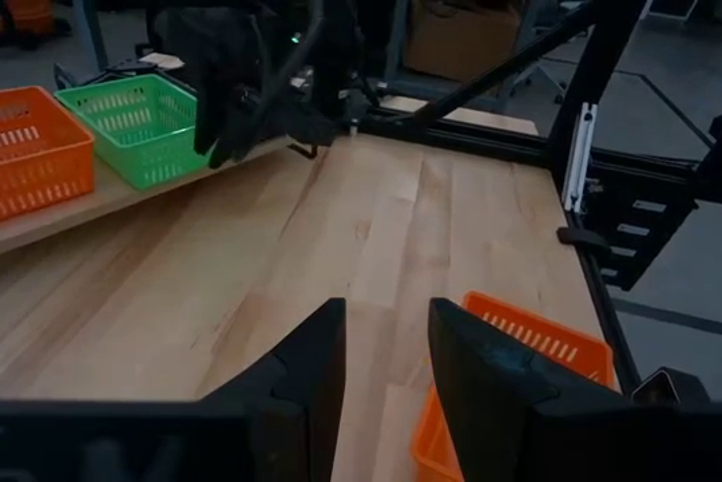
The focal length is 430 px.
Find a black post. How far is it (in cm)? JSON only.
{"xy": [619, 28], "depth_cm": 54.4}
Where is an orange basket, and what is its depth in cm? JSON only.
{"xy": [7, 141], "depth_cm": 45.2}
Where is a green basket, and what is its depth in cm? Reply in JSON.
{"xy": [138, 111], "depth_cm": 53.0}
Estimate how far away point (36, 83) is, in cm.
266.5
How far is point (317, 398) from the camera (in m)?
0.067
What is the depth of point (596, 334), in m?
0.415
